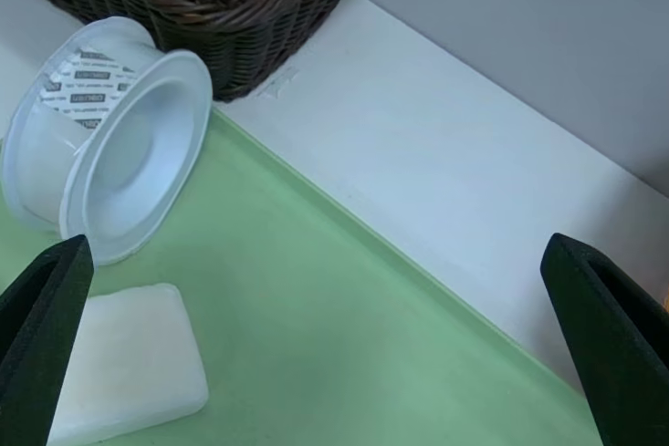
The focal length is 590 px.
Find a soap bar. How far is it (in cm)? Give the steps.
Location: (135, 378)
Endpoints: (99, 296), (130, 432)
Span in pixels = √((130 - 99)² + (432 - 296)²) = 139 px
True span ≈ 6.1 cm
Depth = focal length × true span / span in pixels = 590 × 6.1 / 139 = 25.9 cm
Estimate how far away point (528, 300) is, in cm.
32.3
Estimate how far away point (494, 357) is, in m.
0.303
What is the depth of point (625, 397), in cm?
8.9
